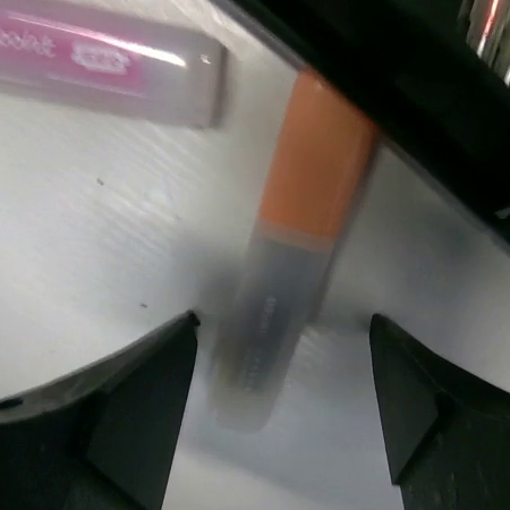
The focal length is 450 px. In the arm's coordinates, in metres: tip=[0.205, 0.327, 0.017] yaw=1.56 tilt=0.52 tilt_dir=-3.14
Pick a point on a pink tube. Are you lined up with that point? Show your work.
Pink tube: at (70, 53)
Spot straight below the gripper: (281, 325)
Offset right in the image ≈ -0.050 m
Offset up in the image ≈ 0.081 m
Image right, in the arm's axes = (cos(yaw), sin(yaw)) = (cos(1.56), sin(1.56)) = (0.011, 1.000)
Image up, in the arm's axes = (-sin(yaw), cos(yaw)) = (-1.000, 0.011)
Move = offset right × image right + offset up × image up = -0.050 × (0.011, 1.000) + 0.081 × (-1.000, 0.011) = (-0.082, -0.049) m
New position = tip + move = (0.205, 0.327) + (-0.082, -0.049) = (0.123, 0.278) m
Distance to move = √((-0.082)² + (-0.049)²) = 0.096 m
Lined up (within 0.02 m)? 0.096 ≥ 0.02, so no
